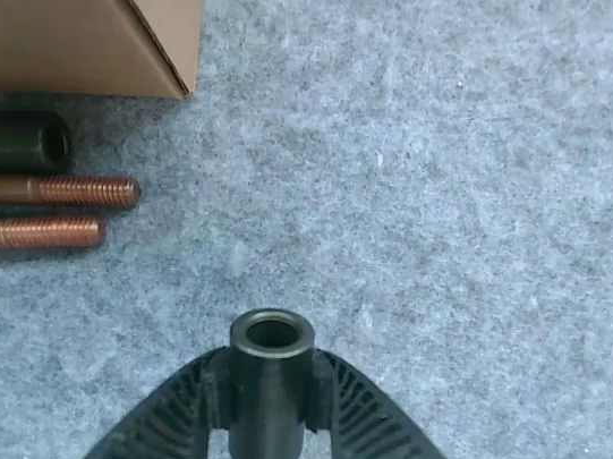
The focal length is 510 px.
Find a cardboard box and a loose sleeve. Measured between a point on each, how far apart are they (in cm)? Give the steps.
Cardboard box: at (73, 47), depth ≈ 13.1 cm
Loose sleeve: at (9, 142), depth ≈ 15.0 cm
Gap across the image ≈ 3.4 cm
Depth gap = 15.0 - 13.1 = 1.9 cm
Straight-line distance = √(gap across the image² + depth gap²) = √(3.4² + 1.9²) = 3.9 cm
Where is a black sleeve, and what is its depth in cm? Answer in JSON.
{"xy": [263, 431], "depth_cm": 11.5}
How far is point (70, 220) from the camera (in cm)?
15.8
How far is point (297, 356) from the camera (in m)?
0.109
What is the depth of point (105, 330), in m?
0.161
